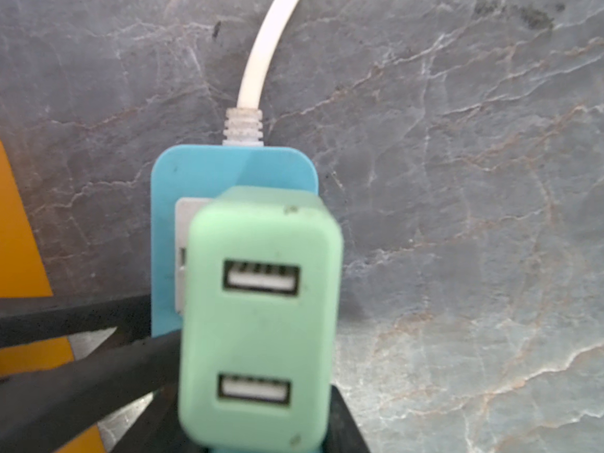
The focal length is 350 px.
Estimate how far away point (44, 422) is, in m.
0.065
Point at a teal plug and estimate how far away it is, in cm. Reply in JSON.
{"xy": [265, 240], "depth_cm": 5.5}
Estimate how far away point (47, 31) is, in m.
0.132
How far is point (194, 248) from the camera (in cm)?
5.6
